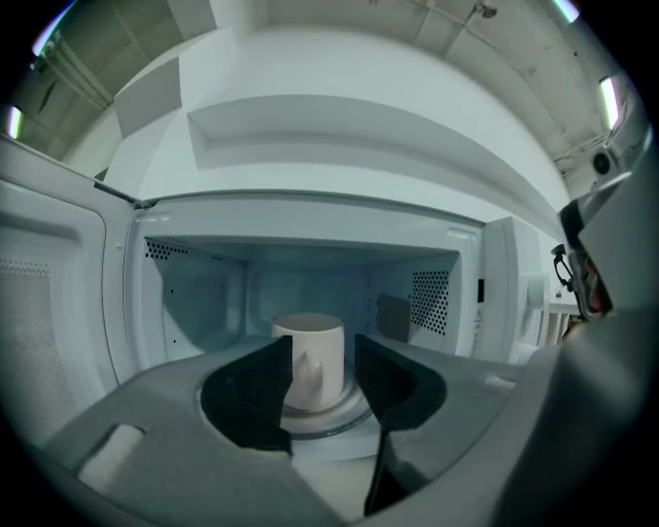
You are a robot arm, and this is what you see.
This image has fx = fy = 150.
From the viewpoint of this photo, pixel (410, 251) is 130mm away.
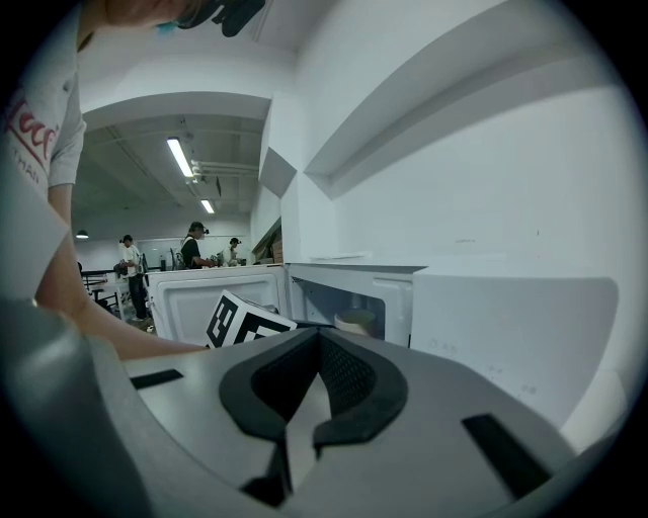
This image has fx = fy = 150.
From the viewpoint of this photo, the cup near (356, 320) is 265mm away.
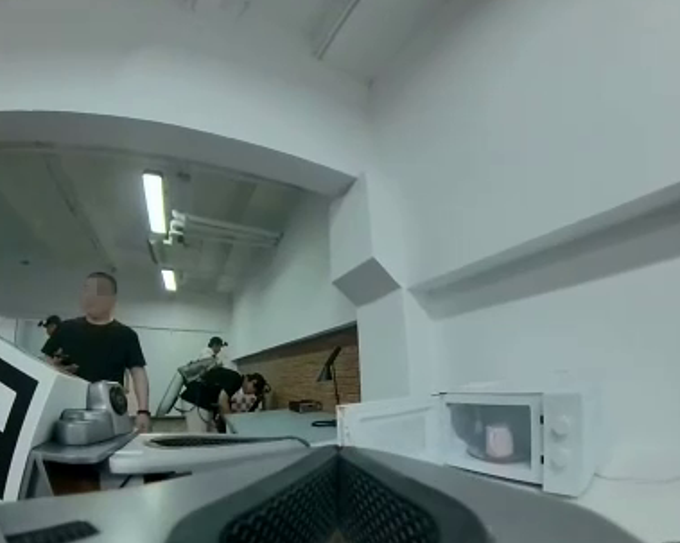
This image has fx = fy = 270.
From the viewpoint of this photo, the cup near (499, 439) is 609mm away.
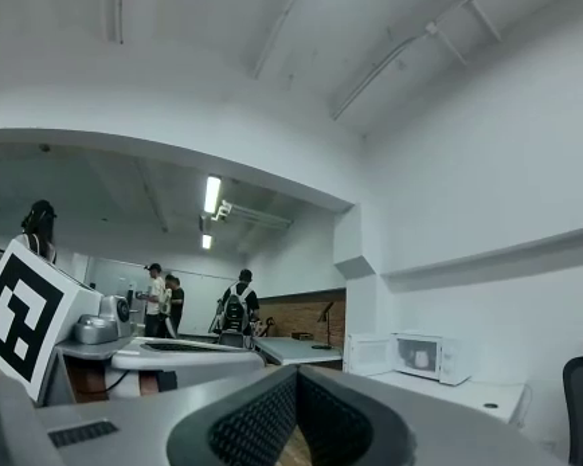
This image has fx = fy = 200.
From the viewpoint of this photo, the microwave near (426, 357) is 880mm away.
